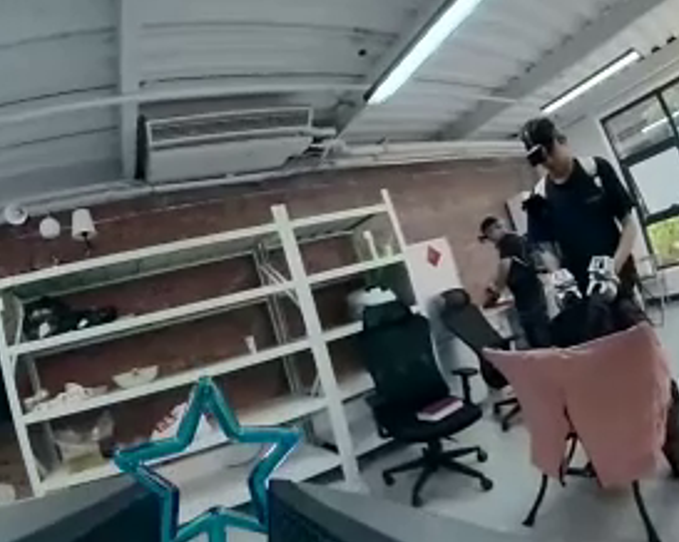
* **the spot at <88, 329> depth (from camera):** 1.8 meters.
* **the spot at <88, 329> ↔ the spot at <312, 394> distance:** 1.6 meters.
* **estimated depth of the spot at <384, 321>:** 2.6 meters.
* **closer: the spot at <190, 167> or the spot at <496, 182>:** The spot at <190, 167>.
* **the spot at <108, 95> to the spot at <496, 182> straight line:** 4.5 meters.
